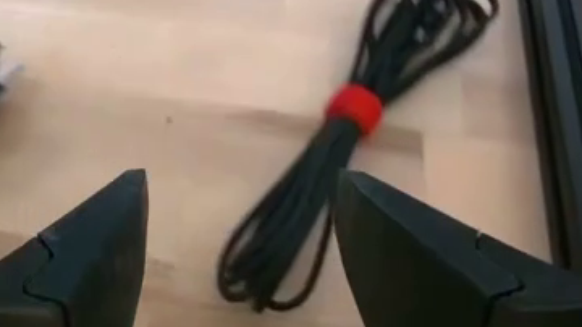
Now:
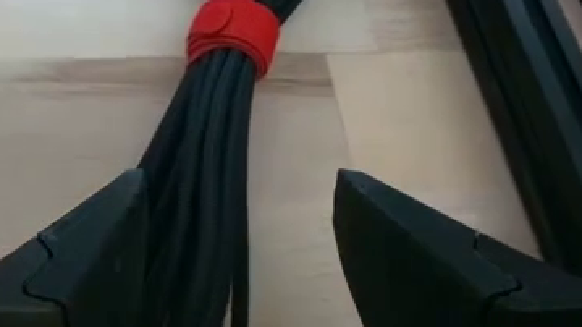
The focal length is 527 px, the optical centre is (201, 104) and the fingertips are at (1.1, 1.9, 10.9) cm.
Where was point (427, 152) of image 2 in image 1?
[487, 211]
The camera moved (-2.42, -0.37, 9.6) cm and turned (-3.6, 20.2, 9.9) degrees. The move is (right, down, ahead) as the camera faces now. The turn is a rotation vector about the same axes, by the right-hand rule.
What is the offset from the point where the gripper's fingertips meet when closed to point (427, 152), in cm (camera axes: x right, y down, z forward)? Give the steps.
Match in image 1: (487, 211)
Lens distortion: small
Without the rotation = (487, 211) rotated by (3.6, -20.2, -9.9) degrees = (286, 137)
Disparity in x = 286 - 427 = -141 px
Pixels from centre = 286 - 201 = 85 px
Depth = (focal length * move right - pixels from centre * move ahead) / disparity = (527 * (-2.42) - 85 * 9.6) / (-141) = (-1275.34 - 816) / (-141) = -2091.34 / (-141) = 14.8 cm
Right of the camera = (x - centre x) * depth / focal length = (427 - 201) * 14.8 / 527 = 6.3 cm
Down from the camera = (y - centre y) * depth / focal length = (152 - 104) * 14.8 / 527 = 1.3 cm
Offset = (right, down, depth) - fingertips = (6.3, 1.3, 14.8) - (1.1, 1.9, 10.9) = (5.2, -0.6, 3.9) cm
Between the fingers? no
